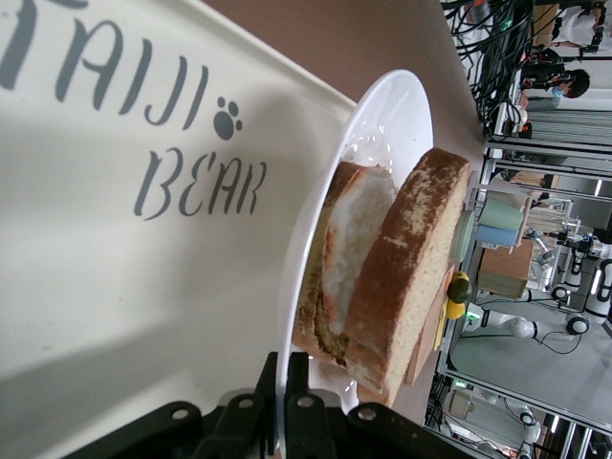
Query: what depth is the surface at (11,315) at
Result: 11.5cm
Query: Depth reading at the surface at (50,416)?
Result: 13.3cm
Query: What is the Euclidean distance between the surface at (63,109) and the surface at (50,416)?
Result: 10.8cm
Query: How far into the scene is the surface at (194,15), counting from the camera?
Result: 14.9cm
